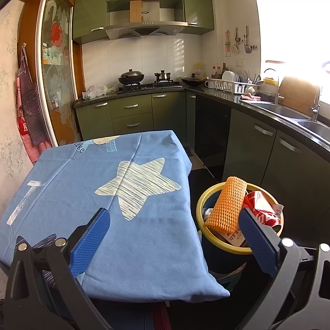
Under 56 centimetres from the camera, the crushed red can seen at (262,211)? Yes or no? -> yes
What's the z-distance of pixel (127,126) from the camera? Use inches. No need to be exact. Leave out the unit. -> 67
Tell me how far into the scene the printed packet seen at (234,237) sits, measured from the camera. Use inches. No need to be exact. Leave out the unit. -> 11
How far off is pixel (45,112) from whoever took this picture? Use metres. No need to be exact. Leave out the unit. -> 0.86
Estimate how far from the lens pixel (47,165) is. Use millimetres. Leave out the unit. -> 495
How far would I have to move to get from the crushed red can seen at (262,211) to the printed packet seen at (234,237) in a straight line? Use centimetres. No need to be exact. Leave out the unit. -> 8
